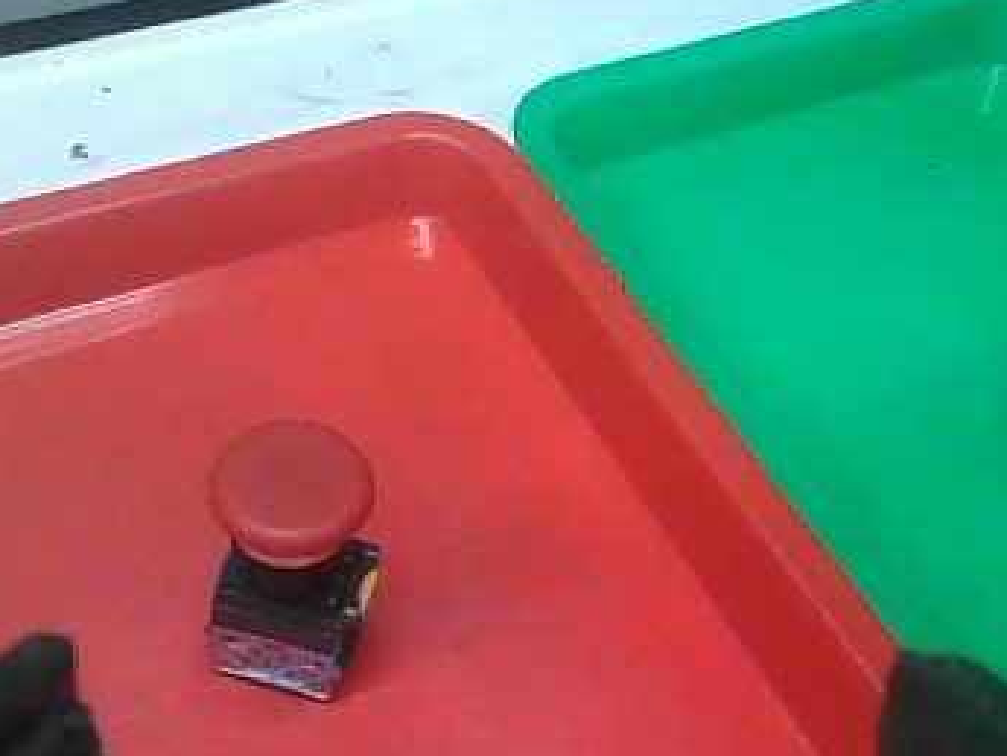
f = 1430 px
Say someone nudges the dull red cap @ (290,488) straight away from the middle of the picture. Would it slide right or left? left
Suppose a camera move to centre the dull red cap @ (290,488) is too large. Which side of centre will the dull red cap @ (290,488) end up on, right or left? right
